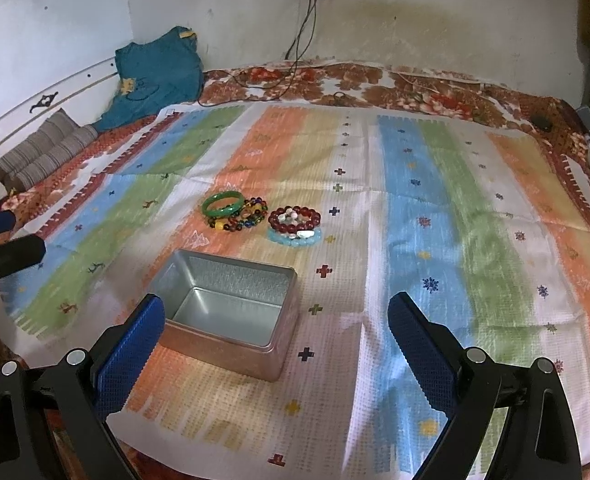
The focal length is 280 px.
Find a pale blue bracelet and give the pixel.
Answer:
(295,241)

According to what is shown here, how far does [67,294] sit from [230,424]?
0.31 metres

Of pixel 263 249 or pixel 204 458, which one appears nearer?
pixel 204 458

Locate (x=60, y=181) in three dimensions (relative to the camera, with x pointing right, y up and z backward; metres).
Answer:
(-0.644, 0.150, -0.563)

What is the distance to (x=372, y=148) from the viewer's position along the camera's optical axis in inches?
22.25

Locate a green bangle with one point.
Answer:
[223,204]

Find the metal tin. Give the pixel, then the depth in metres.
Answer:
[232,316], 0.302 metres

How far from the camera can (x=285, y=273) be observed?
0.28 metres

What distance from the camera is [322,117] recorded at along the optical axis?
70.0cm

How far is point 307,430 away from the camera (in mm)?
201

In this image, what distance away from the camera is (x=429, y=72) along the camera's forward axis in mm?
832

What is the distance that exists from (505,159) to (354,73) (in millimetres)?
608

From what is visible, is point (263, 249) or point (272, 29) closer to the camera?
point (263, 249)

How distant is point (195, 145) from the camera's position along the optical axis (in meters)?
0.62

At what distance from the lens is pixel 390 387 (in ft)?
0.79

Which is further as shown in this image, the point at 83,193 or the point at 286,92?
the point at 286,92

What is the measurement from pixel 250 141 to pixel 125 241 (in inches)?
14.10

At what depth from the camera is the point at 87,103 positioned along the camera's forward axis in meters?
0.83

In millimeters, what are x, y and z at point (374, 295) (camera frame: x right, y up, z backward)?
(91, -63, -311)

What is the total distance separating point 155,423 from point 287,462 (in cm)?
12.2
